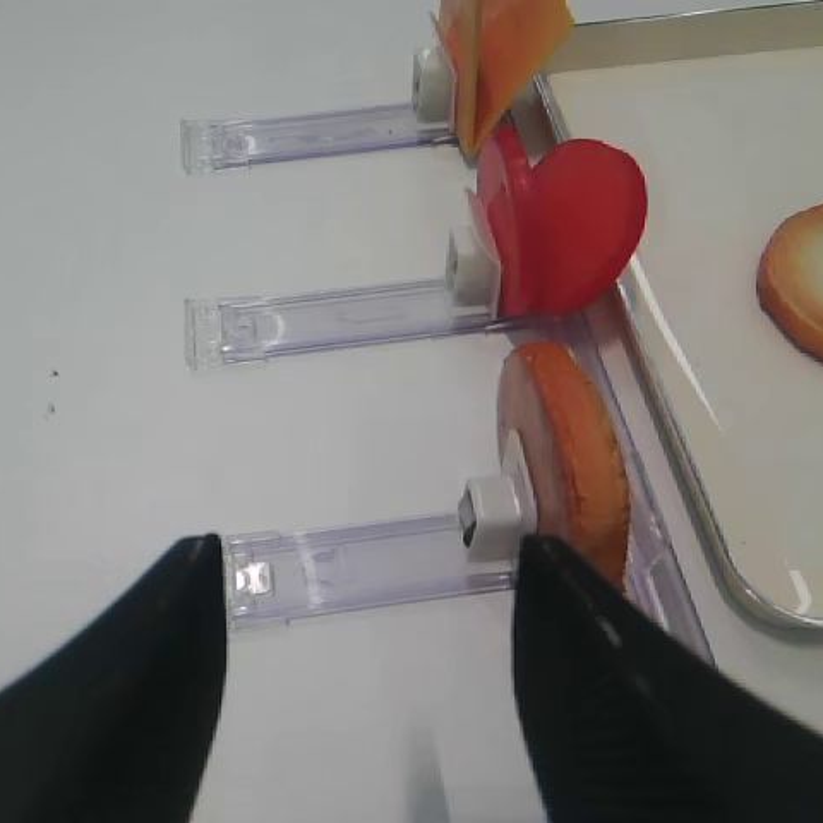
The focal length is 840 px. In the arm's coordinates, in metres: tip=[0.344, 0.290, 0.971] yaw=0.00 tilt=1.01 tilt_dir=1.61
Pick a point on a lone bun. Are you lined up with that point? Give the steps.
Lone bun: at (563, 458)
Where the gripper would land, going straight down: (408, 811)
Error right in the picture ~ 0.053 m
Error up in the picture ~ 0.078 m
Picture right, in the arm's axes = (cos(yaw), sin(yaw)) = (cos(0.00), sin(0.00)) = (1.000, 0.000)
Picture up, in the arm's axes = (-sin(yaw), cos(yaw)) = (0.000, 1.000)
Move = error right * picture right + error up * picture up = 0.053 * (1.000, 0.000) + 0.078 * (0.000, 1.000) = (0.053, 0.078) m
New position = tip + move = (0.344, 0.290) + (0.053, 0.078) = (0.397, 0.368) m
Length of the move = sqrt(0.053**2 + 0.078**2) = 0.094 m
Lined up (within 0.02 m)? 0.094 >= 0.02, so no
